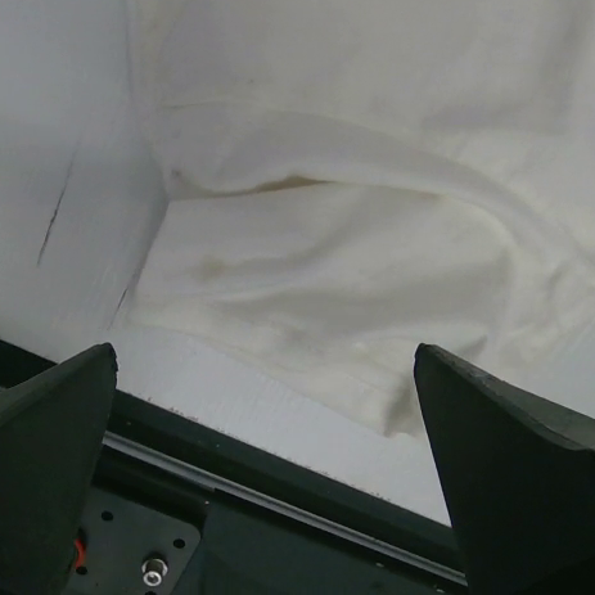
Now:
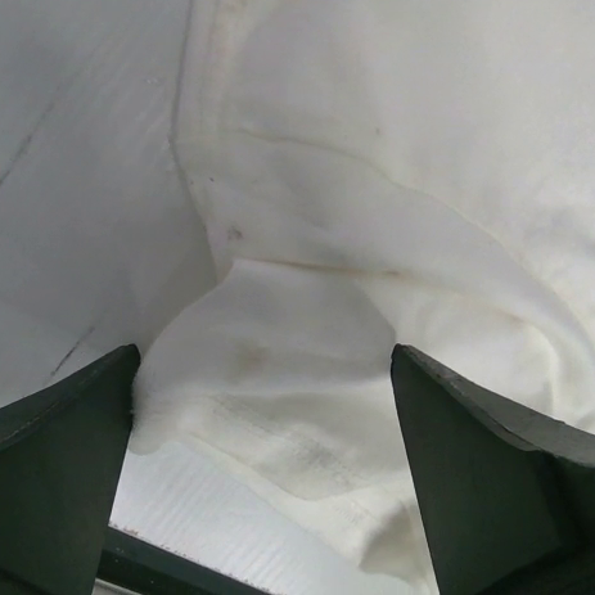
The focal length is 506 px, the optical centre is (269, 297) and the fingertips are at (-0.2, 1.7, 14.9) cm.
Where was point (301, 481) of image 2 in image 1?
[291, 358]
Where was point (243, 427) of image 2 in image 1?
[236, 323]
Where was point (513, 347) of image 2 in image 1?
[440, 220]
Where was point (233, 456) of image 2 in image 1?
[239, 349]
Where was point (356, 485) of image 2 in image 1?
[327, 352]
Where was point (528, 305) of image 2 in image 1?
[441, 182]
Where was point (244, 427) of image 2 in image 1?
[237, 323]
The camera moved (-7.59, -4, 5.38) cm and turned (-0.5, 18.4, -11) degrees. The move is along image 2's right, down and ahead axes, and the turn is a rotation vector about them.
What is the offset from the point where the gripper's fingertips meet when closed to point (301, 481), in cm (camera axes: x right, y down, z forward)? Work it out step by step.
In image 1: (291, 358)
Lens distortion: small
Corrected for the turn = (291, 358) rotated by (0.5, -18.4, 11) degrees = (113, 343)
Shift in x = 113 - 301 = -188 px
Pixels from centre = 113 - 269 = -156 px
Depth = (focal length * move right - pixels from centre * move ahead) / shift = (506 * (-7.59) - (-156) * 5.38) / (-188) = (-3840.54 - (-839.28)) / (-188) = -3001.26 / (-188) = 16.0 cm
Right of the camera = (x - centre x) * depth / focal length = (301 - 269) * 16.0 / 506 = 1.0 cm
Down from the camera = (y - centre y) * depth / focal length = (481 - 297) * 16.0 / 506 = 5.8 cm
Offset = (right, down, depth) - fingertips = (1.0, 5.8, 16.0) - (-0.2, 1.7, 14.9) = (1.2, 4.1, 1.1) cm
Between the fingers? no
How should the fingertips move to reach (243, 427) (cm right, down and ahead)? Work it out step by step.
In image 1: (236, 323)
Lens distortion: small
Corrected for the turn = (236, 323) rotated by (0.5, -18.4, 11) degrees = (60, 297)
Shift in x = 60 - 243 = -183 px
Pixels from centre = 60 - 269 = -209 px
Depth = (focal length * move right - pixels from centre * move ahead) / shift = (506 * (-7.59) - (-209) * 5.38) / (-183) = (-3840.54 - (-1124.42)) / (-183) = -2716.12 / (-183) = 14.8 cm
Right of the camera = (x - centre x) * depth / focal length = (243 - 269) * 14.8 / 506 = -0.8 cm
Down from the camera = (y - centre y) * depth / focal length = (427 - 297) * 14.8 / 506 = 3.8 cm
Offset = (right, down, depth) - fingertips = (-0.8, 3.8, 14.8) - (-0.2, 1.7, 14.9) = (-0.6, 2.1, -0.1) cm
Between the fingers? maybe
